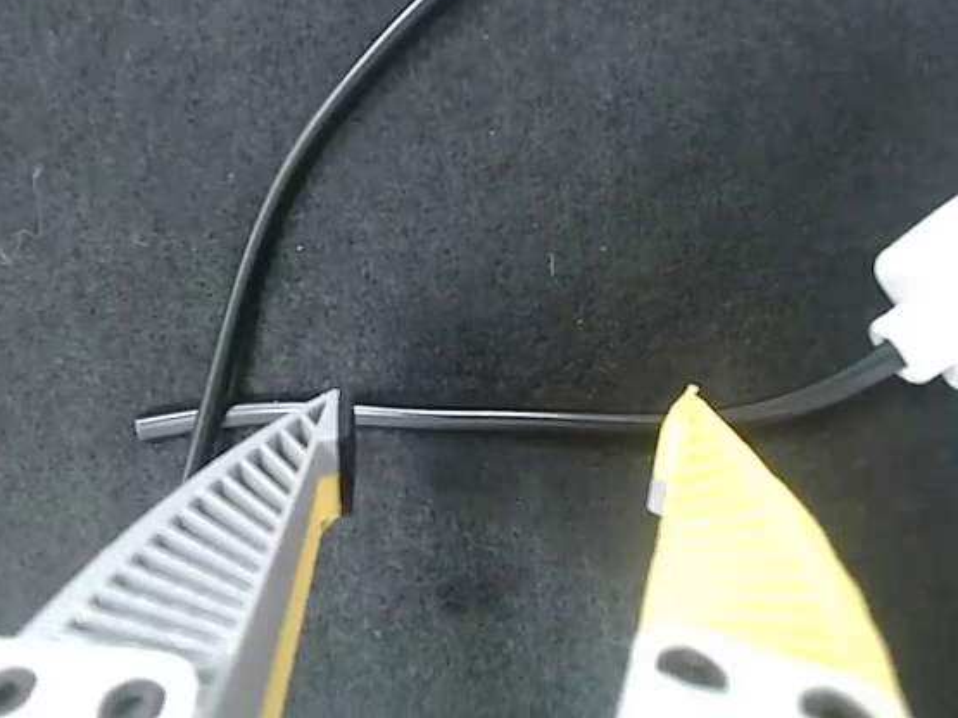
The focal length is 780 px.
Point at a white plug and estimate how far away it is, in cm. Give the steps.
Pixel: (917, 268)
Edge pixels: (913, 228), (913, 382)
Apparent size = 382 - 228 = 154 px
True size ≈ 2.5 cm
Distance = focal length * true size / apparent size = 780 * 2.5 / 154 = 12.7 cm
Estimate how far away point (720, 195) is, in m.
0.139
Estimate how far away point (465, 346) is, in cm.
14.5
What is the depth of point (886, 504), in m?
0.137
